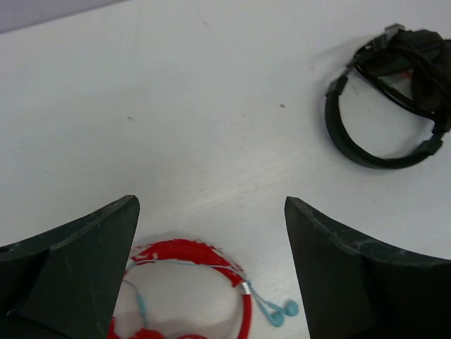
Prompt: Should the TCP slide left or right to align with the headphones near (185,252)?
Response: Left

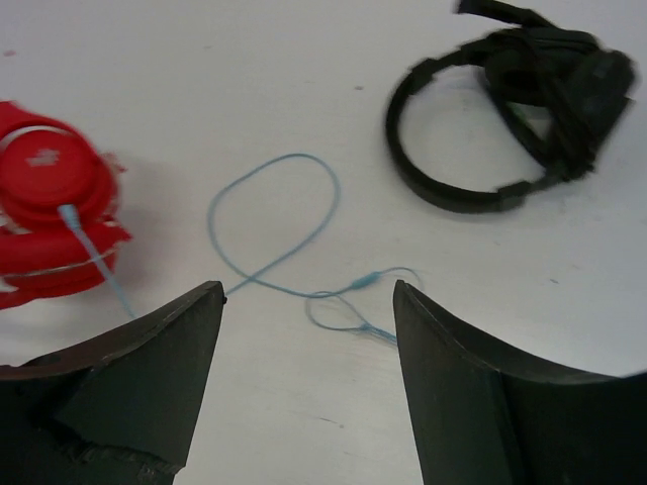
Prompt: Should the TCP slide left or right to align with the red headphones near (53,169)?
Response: Left

